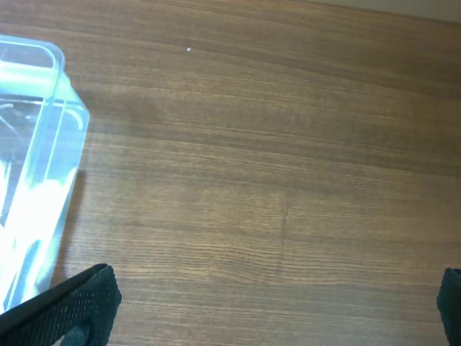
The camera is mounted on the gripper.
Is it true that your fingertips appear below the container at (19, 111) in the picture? Yes.
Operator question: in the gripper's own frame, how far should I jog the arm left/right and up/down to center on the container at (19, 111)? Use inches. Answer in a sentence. The in-plane displacement from the gripper axis to the container at (19, 111) amounts to 11.3 in left and 1.2 in down.
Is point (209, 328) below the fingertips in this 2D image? Yes.
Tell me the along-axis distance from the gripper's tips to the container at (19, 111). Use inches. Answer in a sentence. The container at (19, 111) is 11.0 in ahead.
